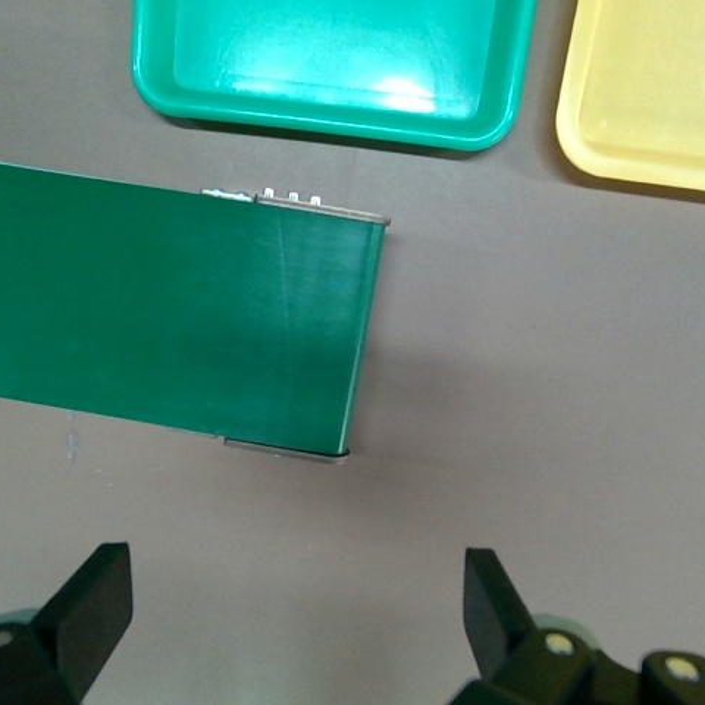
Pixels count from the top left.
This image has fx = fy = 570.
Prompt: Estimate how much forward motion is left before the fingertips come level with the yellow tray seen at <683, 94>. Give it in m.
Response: 0.234 metres.

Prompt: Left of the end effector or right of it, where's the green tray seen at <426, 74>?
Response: Right.

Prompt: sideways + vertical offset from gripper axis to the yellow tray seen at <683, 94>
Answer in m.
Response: 0.242 metres right, then 0.207 metres up.

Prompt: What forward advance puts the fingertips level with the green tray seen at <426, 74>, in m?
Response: 0.244 metres.

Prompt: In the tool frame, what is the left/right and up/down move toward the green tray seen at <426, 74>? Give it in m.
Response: 0.072 metres right, then 0.222 metres up.

